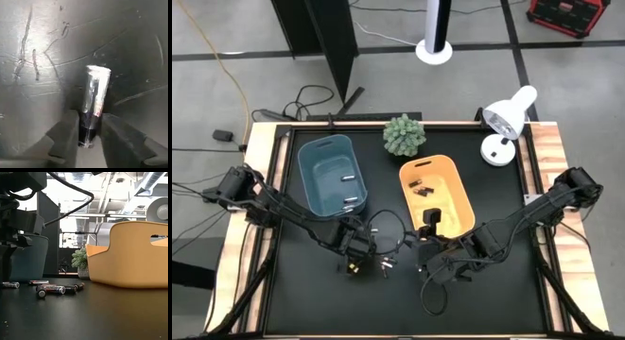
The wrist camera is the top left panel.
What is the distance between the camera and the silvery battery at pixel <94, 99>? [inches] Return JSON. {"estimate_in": 3.7}
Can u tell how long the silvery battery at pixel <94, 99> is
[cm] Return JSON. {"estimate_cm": 4.1}
